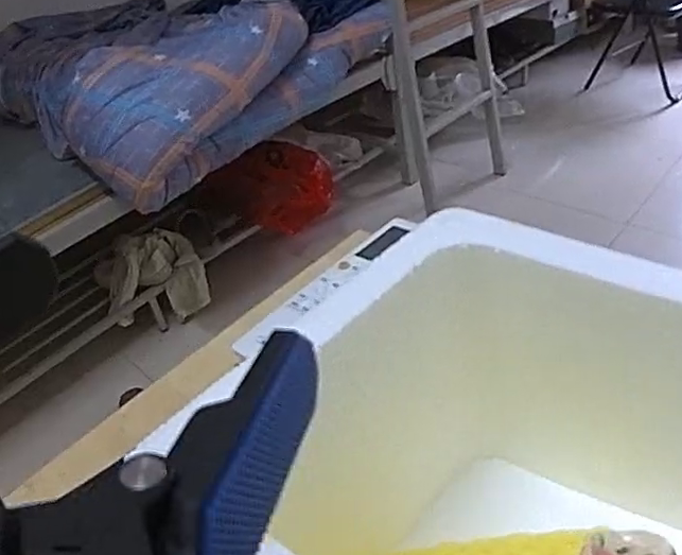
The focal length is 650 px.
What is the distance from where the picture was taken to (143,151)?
49.36 inches

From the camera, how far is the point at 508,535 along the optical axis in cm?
28.1

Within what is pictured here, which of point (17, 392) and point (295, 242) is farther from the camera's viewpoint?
point (295, 242)

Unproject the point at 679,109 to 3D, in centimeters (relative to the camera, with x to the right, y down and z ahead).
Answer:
(132.1, -64.6, 225.2)

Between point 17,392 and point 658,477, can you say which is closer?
point 658,477

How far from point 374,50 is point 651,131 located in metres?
1.118

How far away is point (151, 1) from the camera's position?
6.728ft

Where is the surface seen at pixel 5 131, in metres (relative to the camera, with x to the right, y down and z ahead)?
(-1.082, -0.396, 1.825)

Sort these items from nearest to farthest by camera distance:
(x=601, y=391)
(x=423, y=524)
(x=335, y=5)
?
(x=601, y=391) < (x=423, y=524) < (x=335, y=5)

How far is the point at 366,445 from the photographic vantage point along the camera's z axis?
0.857 feet

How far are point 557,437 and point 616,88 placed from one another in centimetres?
259.6

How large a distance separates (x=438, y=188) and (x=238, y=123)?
825 millimetres

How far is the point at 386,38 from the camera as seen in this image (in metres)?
1.812

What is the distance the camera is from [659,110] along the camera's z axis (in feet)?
7.420

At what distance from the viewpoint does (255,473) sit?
0.100 m

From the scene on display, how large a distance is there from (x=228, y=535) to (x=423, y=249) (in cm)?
18.1

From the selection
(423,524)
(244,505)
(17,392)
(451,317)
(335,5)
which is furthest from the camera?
(335,5)

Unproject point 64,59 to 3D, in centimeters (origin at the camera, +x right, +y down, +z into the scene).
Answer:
(-76.9, -53.0, 156.6)

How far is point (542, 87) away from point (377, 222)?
1.176 metres

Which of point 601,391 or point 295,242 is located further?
point 295,242

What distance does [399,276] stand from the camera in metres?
0.247

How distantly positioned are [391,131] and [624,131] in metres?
0.861

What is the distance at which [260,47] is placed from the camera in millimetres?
1411
